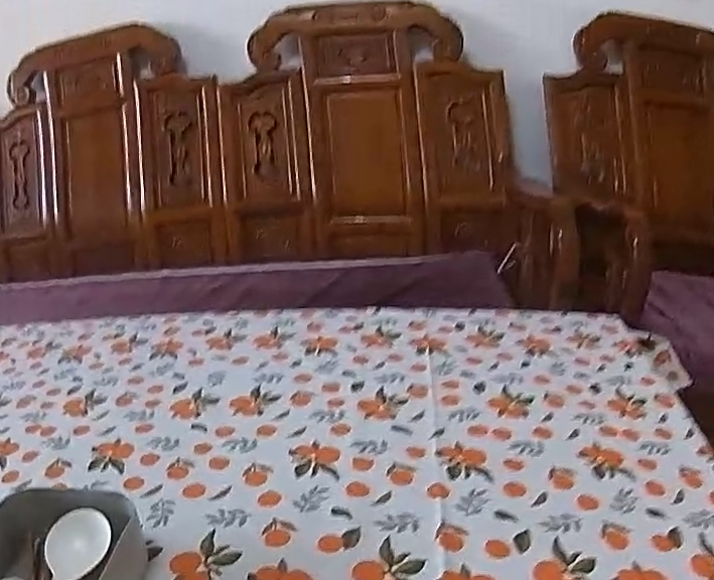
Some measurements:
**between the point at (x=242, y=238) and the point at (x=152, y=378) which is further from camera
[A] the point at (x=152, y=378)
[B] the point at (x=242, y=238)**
[B] the point at (x=242, y=238)

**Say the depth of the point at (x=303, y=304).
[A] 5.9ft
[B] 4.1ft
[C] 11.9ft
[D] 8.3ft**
[B] 4.1ft

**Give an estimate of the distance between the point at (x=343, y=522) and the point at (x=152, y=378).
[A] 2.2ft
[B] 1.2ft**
[B] 1.2ft

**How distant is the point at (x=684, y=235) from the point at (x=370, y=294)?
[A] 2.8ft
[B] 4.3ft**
[A] 2.8ft

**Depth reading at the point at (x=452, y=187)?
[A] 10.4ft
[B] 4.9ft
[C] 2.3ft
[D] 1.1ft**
[B] 4.9ft

